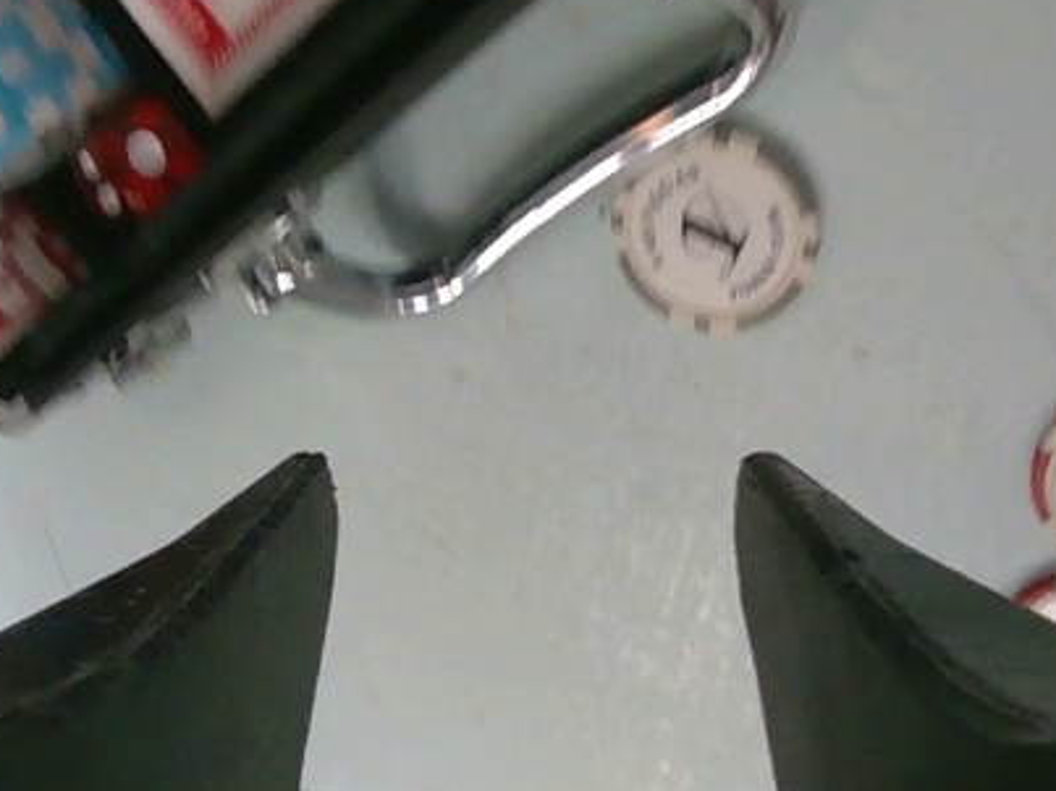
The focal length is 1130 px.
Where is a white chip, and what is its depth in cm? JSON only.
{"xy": [716, 221], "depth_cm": 21.6}
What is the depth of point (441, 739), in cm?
30.5
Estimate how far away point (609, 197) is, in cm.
22.3
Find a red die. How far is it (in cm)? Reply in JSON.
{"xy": [137, 155], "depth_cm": 21.5}
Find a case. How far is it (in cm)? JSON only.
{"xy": [37, 299], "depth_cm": 23.6}
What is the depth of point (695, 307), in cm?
22.5
